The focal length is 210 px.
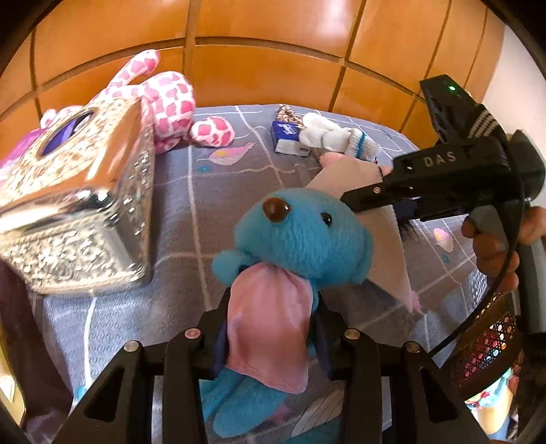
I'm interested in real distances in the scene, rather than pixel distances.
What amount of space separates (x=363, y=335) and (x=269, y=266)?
2.06 inches

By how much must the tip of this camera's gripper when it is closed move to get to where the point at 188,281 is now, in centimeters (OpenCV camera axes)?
(-6.4, -0.2, 2.0)

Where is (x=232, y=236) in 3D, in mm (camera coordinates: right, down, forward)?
(-35, -2, 186)

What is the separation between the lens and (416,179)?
104 millimetres

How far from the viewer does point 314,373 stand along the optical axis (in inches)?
4.86

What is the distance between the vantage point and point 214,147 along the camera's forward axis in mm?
273

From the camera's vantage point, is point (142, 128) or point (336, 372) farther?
point (142, 128)

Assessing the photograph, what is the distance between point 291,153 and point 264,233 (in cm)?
23.7

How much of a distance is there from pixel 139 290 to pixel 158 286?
1.7 cm

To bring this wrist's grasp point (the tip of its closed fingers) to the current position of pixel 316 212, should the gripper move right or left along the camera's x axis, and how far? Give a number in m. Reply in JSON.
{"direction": "right", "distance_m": 0.021}

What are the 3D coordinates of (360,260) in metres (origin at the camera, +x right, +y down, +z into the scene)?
(0.044, 0.011, 0.096)

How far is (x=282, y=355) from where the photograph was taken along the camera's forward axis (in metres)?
0.081

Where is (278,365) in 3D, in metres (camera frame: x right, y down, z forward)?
(0.003, 0.055, 0.080)

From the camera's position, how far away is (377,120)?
58.4cm

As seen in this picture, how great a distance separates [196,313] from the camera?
0.451 feet

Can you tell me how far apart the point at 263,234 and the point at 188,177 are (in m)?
0.171

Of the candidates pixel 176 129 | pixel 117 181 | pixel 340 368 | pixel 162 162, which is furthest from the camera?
pixel 162 162

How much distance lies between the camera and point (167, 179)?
0.216 metres

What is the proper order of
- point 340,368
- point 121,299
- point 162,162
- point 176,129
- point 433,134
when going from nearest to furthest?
1. point 340,368
2. point 121,299
3. point 176,129
4. point 162,162
5. point 433,134

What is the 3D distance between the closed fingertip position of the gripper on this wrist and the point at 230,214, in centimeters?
9.8

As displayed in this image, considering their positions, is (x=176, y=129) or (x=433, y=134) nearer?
(x=176, y=129)

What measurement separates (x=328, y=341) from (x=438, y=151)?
0.123 meters

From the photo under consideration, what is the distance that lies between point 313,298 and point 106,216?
0.109 m

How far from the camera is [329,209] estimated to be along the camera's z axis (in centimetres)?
9.7

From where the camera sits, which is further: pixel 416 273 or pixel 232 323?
pixel 416 273

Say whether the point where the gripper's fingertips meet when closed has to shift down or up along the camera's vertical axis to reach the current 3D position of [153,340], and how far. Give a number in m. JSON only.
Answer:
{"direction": "down", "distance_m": 0.036}

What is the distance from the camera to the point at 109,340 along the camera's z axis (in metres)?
0.105
